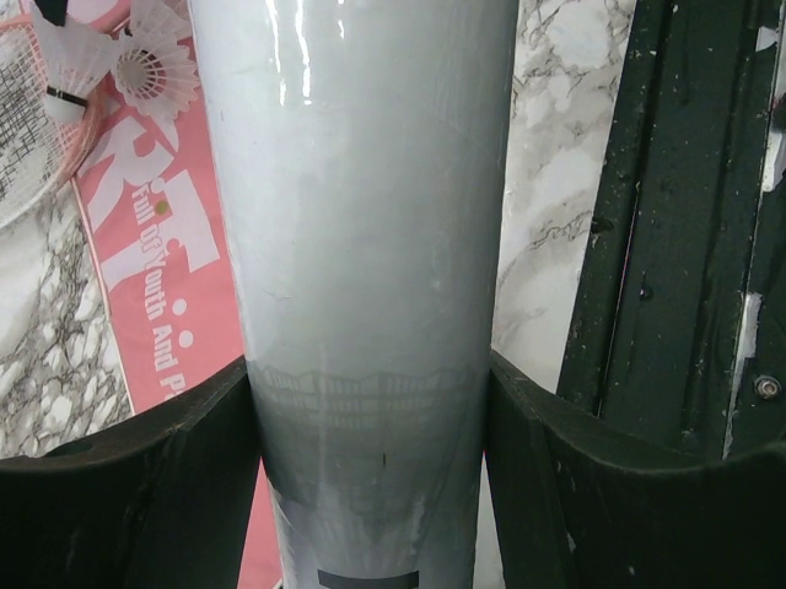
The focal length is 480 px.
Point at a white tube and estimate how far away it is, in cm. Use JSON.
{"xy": [359, 113], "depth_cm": 7.8}
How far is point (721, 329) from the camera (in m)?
0.26
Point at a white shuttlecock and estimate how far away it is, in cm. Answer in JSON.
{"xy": [154, 73], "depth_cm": 39.4}
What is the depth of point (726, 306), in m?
0.26
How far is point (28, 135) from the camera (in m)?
0.45
